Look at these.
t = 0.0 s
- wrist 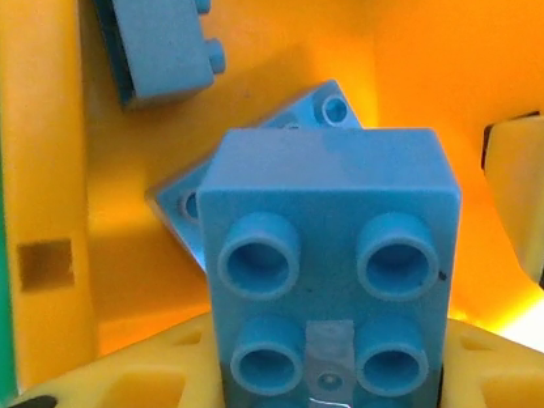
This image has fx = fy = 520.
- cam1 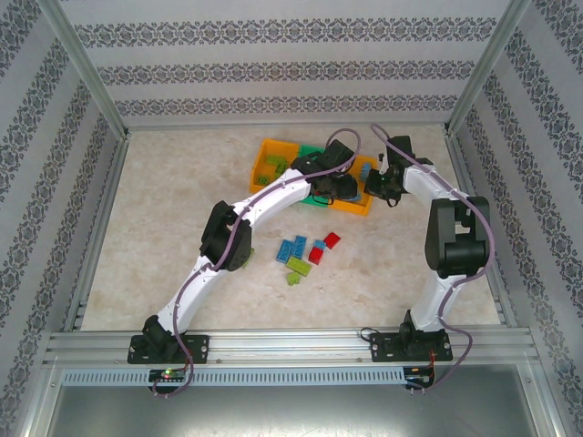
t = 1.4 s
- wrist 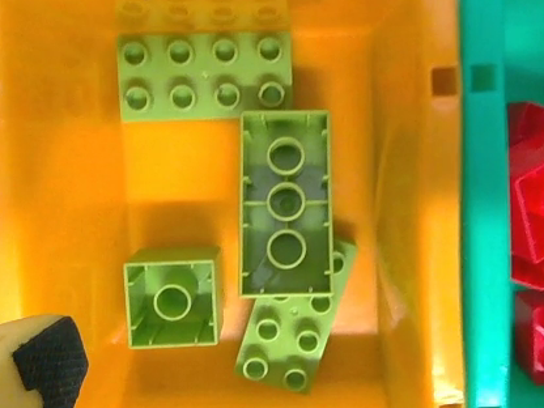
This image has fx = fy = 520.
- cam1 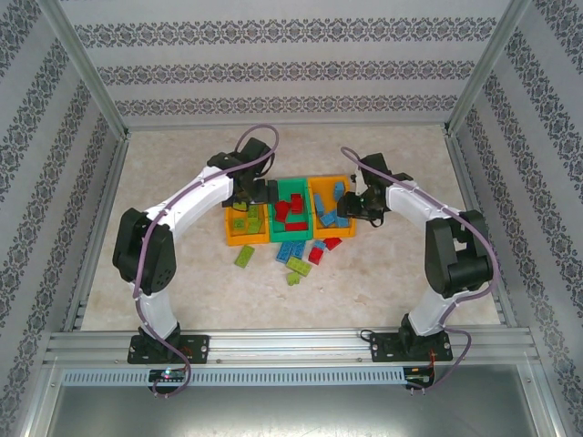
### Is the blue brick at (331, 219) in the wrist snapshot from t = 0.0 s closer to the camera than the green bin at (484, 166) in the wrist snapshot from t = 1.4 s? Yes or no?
Yes.

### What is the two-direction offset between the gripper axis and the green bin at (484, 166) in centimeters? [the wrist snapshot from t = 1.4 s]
3.8 right; 1.2 up

